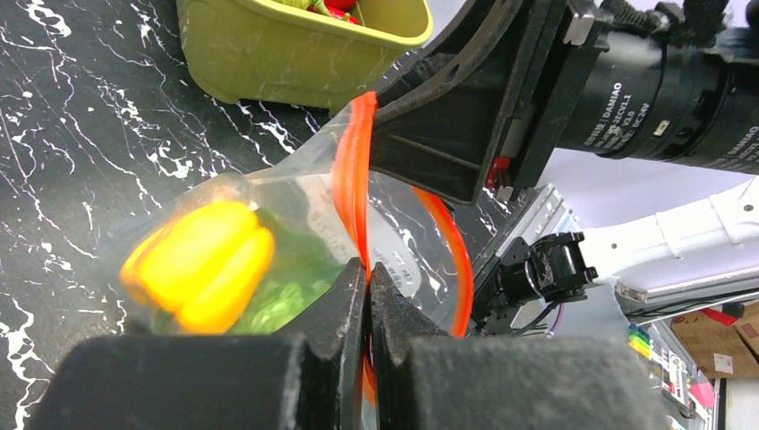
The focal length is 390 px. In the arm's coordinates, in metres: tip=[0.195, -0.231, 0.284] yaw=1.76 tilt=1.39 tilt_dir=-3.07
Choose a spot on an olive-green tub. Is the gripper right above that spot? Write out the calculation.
Olive-green tub: pixel (269, 51)
Where the gripper would land: (212, 354)
Offset right in the image ≈ -0.020 m, after correcting for the viewing angle (in raw pixels, the point is right of the landing spot)
Offset up in the image ≈ 0.275 m
Image right, in the arm's axes = (cos(yaw), sin(yaw)) = (cos(1.76), sin(1.76)) = (-0.188, 0.982)
Image up, in the arm's axes = (-sin(yaw), cos(yaw)) = (-0.982, -0.188)
Move = offset right · image right + offset up · image up = -0.020 · (-0.188, 0.982) + 0.275 · (-0.982, -0.188) = (-0.266, -0.071) m
New position = tip + move = (0.195, -0.231) + (-0.266, -0.071) = (-0.071, -0.302) m
Distance to move = √((-0.266)² + (-0.071)²) = 0.275 m
Lined up (within 0.02 m)? 0.275 ≥ 0.02, so no
